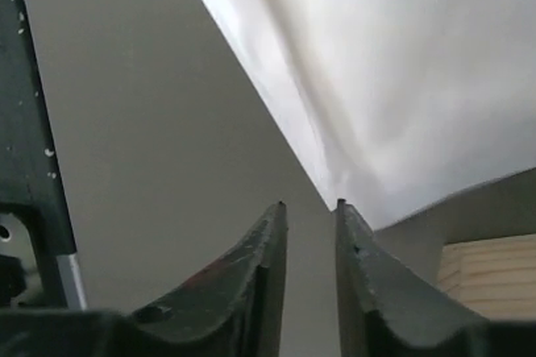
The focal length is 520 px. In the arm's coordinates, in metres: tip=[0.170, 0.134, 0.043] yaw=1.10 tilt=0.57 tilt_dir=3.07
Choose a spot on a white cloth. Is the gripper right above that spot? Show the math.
White cloth: at (457, 8)
Going straight down, the gripper lands at: (334, 168)
Gap right in the picture ≈ 0.037 m
Gap up in the picture ≈ 0.056 m
Picture right, in the arm's axes = (cos(yaw), sin(yaw)) = (cos(1.10), sin(1.10)) = (0.454, 0.891)
Picture up, in the arm's axes = (-sin(yaw), cos(yaw)) = (-0.891, 0.454)
Move = gap right * picture right + gap up * picture up = 0.037 * (0.454, 0.891) + 0.056 * (-0.891, 0.454) = (-0.033, 0.058) m
New position = tip + move = (0.170, 0.134) + (-0.033, 0.058) = (0.137, 0.192) m
Distance to move = sqrt((-0.033)^2 + 0.058^2) = 0.067 m
Lined up (within 0.02 m)? 0.067 >= 0.02, so no
